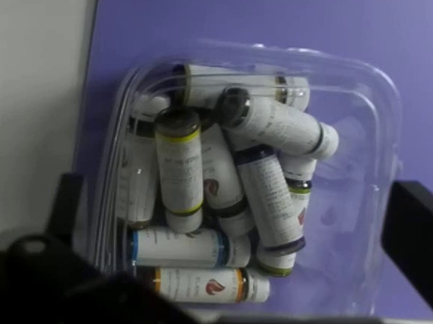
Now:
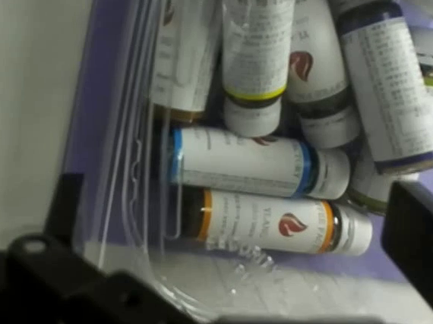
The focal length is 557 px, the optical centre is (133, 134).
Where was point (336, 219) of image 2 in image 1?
[244, 280]
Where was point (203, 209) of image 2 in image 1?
[155, 280]
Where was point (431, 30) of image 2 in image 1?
[296, 157]
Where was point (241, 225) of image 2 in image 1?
[181, 290]
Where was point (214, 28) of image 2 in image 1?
[154, 171]
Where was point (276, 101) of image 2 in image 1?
[198, 210]
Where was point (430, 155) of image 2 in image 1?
[295, 243]
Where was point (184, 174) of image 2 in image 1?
[140, 259]
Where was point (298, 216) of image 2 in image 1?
[219, 280]
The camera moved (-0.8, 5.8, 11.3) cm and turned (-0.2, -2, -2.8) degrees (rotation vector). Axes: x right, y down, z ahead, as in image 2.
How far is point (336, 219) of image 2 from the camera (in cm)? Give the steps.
In image 1: (244, 280)
Lens distortion: small
With the camera's turn undone = (244, 280) rotated by (0.2, 2, 2.8) degrees = (257, 285)
Parallax in x = 257 - 336 = -79 px
Pixels from centre = 257 - 133 = 124 px
Depth = (focal length × move right - pixels from centre × move ahead) / parallax = (557 × (-0.8) - 124 × 11.3) / (-79) = (-445.6 - 1401.2) / (-79) = -1846.8 / (-79) = 23.4 cm
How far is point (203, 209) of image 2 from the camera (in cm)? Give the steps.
In image 1: (155, 280)
Lens distortion: small
With the camera's turn undone = (155, 280) rotated by (0.2, 2, 2.8) degrees = (167, 280)
Parallax in y = 280 - 209 = 71 px
Pixels from centre = 280 - 134 = 146 px
Depth = (focal length × move down - pixels from centre × move ahead) / parallax = (557 × 5.8 - 146 × 11.3) / 71 = (3230.6 - 1649.8) / 71 = 1580.8 / 71 = 22.3 cm
